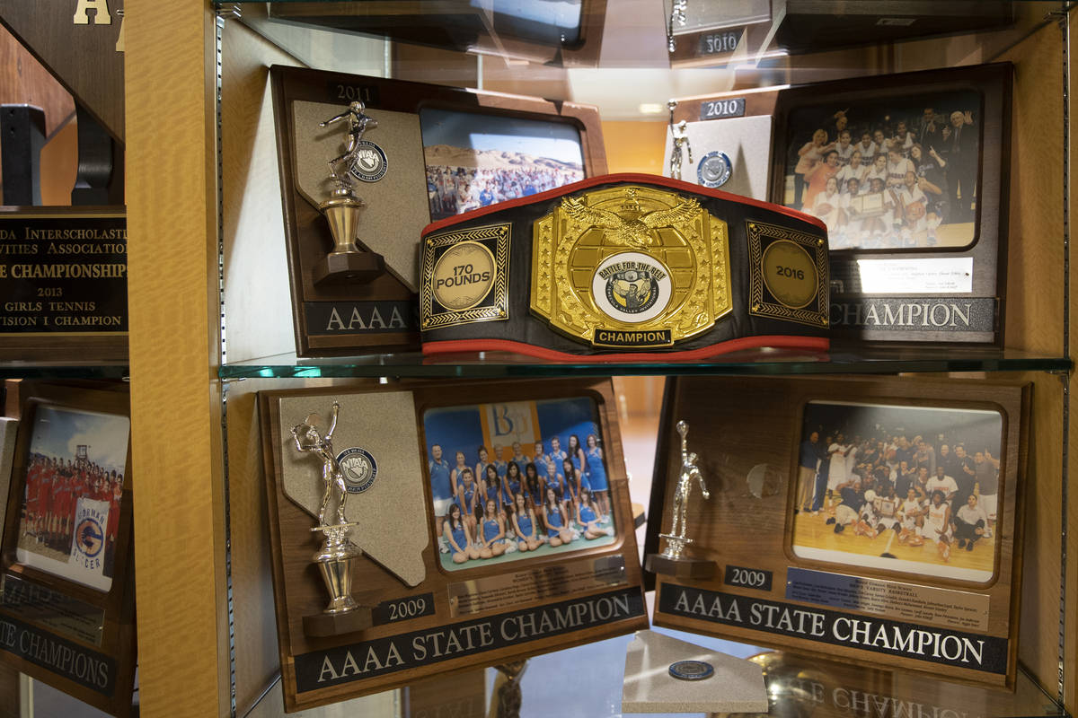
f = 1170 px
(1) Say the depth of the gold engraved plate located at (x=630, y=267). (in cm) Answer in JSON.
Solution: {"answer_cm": 125.1}
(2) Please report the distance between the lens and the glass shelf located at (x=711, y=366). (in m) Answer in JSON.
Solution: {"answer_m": 1.229}
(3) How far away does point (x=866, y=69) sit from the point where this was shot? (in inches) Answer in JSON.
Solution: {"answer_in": 57.4}
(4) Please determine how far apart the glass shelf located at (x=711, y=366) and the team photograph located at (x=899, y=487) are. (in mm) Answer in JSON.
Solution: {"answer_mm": 295}
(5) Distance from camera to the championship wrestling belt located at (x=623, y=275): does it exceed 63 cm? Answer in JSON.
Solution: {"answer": true}
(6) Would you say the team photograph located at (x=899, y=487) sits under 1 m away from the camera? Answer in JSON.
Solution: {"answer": false}
